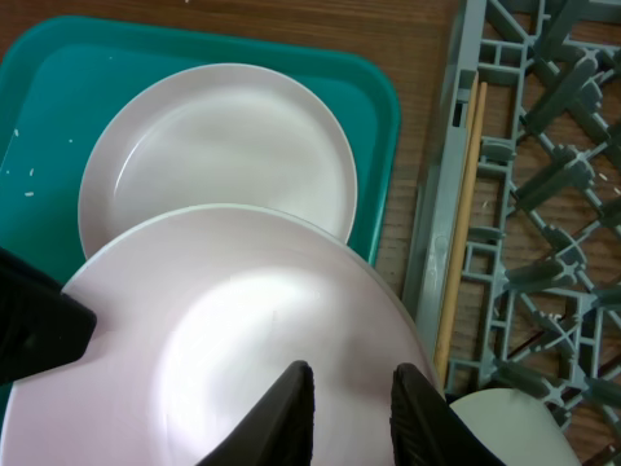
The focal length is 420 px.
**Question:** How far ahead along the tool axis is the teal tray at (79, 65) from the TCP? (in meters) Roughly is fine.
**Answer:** 0.27

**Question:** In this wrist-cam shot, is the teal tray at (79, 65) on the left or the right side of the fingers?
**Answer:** left

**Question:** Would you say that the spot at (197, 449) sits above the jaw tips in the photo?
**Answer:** no

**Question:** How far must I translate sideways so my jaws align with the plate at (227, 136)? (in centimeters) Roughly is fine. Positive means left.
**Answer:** 9

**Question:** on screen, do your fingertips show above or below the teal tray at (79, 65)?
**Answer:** below

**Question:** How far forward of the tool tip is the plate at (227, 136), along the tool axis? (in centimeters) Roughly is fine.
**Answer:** 23

